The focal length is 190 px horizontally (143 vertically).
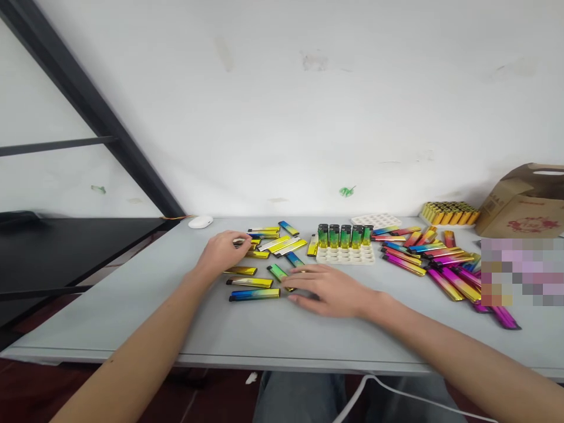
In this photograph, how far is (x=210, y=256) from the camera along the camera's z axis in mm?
360

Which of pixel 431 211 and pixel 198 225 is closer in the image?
pixel 431 211

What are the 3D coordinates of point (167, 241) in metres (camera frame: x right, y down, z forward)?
(-0.272, 0.096, 0.530)

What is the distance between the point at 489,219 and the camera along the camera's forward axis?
0.339m

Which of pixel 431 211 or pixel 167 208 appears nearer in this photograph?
pixel 431 211

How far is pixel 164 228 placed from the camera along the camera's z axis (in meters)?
0.621

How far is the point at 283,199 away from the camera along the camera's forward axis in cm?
55.0

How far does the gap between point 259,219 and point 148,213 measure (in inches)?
13.88

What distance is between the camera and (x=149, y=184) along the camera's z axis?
1.875 ft

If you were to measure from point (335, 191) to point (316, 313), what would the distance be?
0.361 m

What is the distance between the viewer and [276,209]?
585mm

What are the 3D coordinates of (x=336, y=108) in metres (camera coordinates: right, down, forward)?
(0.117, -0.292, 0.386)

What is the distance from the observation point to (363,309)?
235mm

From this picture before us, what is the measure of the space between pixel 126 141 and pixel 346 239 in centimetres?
55.8

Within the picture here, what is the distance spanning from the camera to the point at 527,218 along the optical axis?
0.294 meters

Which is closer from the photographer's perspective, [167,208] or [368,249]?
[368,249]

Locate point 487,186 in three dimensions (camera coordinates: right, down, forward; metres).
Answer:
(0.531, -0.086, 0.386)

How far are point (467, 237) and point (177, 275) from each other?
2.092 feet

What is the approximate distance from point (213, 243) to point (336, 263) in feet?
0.790

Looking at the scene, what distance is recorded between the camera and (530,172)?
0.951ft

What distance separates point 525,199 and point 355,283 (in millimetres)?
399
